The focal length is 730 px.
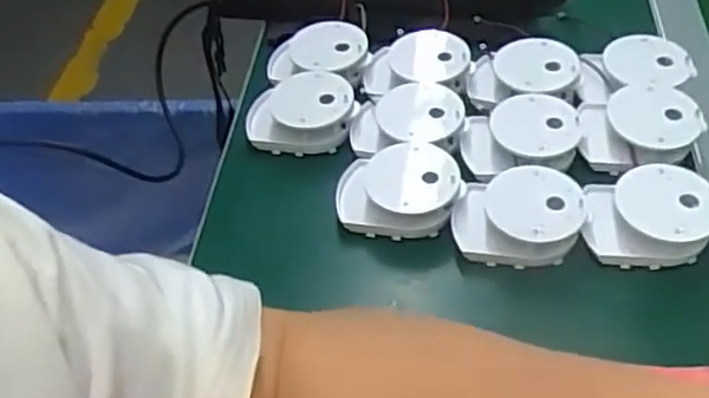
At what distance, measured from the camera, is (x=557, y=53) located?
56.6 cm

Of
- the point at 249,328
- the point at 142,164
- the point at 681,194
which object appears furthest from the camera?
the point at 142,164

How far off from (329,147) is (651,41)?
0.865ft

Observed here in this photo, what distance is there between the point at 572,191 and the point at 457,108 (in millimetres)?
107

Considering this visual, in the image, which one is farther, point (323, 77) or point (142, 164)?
point (142, 164)

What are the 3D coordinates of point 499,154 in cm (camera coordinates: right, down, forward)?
(10.7, -3.3, 54.2)

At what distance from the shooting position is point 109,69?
1997mm

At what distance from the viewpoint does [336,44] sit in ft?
1.952

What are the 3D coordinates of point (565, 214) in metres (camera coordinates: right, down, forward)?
(0.132, 0.010, 0.459)

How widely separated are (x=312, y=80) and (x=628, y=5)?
0.484m

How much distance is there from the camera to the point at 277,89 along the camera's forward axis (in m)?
0.573

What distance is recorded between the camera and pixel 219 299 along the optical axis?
0.303 m

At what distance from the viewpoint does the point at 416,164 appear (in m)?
0.501

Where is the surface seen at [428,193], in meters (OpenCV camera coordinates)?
(0.049, -0.004, 0.484)

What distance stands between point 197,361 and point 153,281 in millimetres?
42

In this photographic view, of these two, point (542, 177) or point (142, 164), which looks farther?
point (142, 164)

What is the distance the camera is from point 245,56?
28.35 inches

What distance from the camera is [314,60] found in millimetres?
582

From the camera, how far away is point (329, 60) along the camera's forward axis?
0.584 metres

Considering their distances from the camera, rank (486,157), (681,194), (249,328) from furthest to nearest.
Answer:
1. (486,157)
2. (681,194)
3. (249,328)

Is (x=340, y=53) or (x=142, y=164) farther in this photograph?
(x=142, y=164)

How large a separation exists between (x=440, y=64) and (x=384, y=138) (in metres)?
0.078

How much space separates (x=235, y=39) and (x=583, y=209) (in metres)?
0.393
